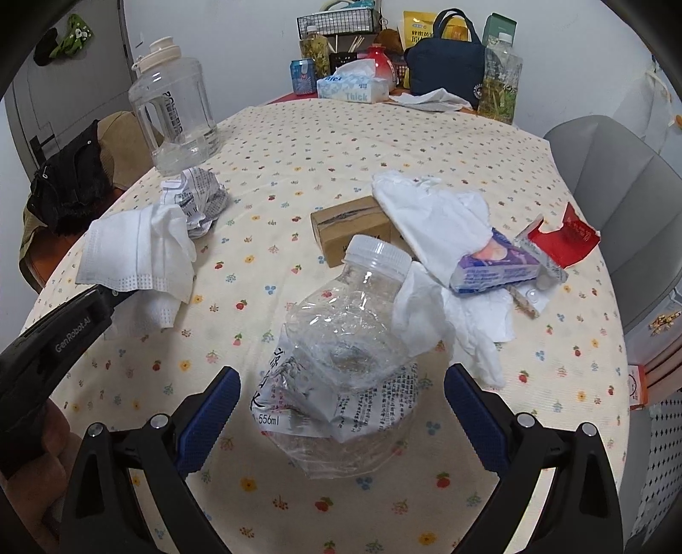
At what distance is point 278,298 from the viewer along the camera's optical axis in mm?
162

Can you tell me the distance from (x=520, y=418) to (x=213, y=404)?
0.11 meters

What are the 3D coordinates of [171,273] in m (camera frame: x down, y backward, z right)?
(-0.012, -0.144, -0.109)

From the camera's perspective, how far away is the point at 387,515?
86 millimetres

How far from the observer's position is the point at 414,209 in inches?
5.97

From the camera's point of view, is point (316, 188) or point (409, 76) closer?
point (316, 188)

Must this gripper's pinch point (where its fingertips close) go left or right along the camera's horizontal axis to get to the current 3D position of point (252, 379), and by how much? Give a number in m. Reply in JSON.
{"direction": "left", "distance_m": 0.049}

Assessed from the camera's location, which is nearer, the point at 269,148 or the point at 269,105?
the point at 269,148

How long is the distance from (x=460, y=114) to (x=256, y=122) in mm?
403

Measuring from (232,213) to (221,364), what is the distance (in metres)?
0.15

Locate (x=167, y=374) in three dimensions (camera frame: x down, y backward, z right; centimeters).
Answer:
(5.1, -13.2, -10.8)

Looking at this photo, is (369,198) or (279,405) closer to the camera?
(279,405)

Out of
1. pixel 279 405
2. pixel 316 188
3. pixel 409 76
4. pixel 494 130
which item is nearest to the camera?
pixel 279 405

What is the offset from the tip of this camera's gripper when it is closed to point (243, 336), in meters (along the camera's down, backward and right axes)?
(-0.010, -0.017, -0.059)

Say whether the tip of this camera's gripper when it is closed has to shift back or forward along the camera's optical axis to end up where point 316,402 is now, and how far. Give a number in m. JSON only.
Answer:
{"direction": "back", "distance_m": 0.027}

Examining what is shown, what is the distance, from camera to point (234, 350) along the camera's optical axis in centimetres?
14.1

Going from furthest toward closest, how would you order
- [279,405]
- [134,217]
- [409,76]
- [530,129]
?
1. [530,129]
2. [409,76]
3. [134,217]
4. [279,405]

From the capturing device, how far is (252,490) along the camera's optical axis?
0.310 ft

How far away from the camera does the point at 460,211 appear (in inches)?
5.73

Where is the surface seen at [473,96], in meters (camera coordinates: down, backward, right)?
(-0.470, -0.436, 0.320)

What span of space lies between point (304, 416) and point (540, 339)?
14.8 cm

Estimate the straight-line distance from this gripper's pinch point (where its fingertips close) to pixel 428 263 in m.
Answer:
0.07

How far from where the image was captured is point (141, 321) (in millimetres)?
139

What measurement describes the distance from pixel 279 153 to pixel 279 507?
354 mm

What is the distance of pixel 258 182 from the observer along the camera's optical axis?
0.828 ft

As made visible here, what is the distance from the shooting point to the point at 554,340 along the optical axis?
0.420 feet

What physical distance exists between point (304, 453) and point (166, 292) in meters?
0.12
